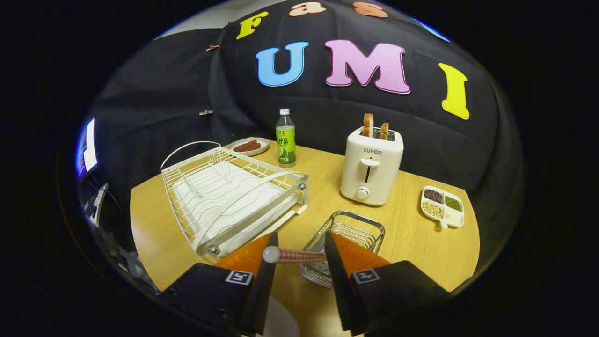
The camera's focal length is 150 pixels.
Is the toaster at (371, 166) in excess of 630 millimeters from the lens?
No.
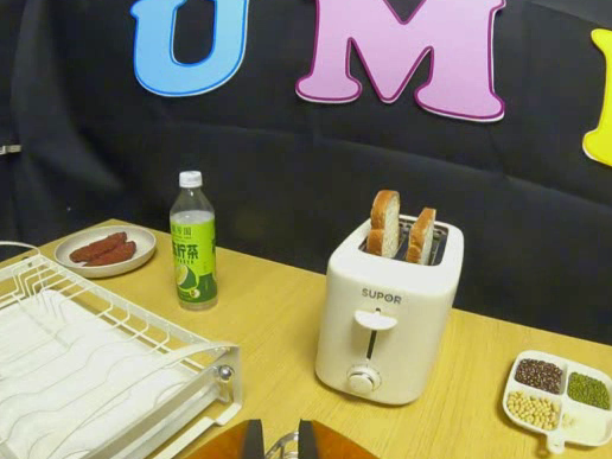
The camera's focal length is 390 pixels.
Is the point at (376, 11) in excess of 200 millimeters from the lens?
Yes.
